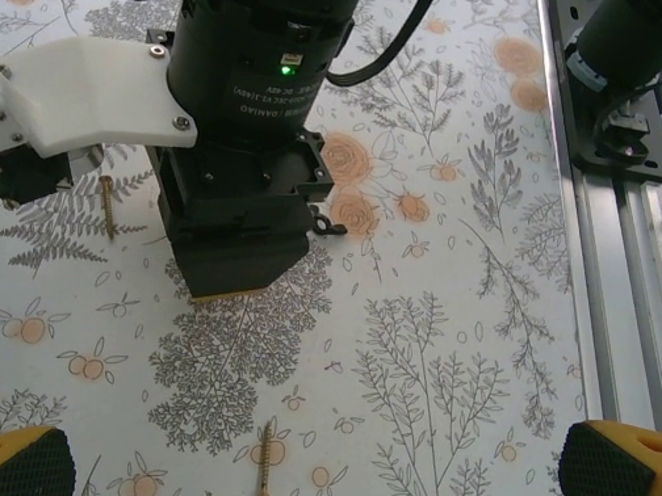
how about pixel (364, 152), is it farther than 6 inches from the camera
Return a boolean.
true
Estimate depth: pixel (501, 345). Give it in inches. Leave out the unit.
11.4
How far into the scene is the brass screw at (265, 462), counting from the camera? Give it in inches. Leave out the unit.
9.3
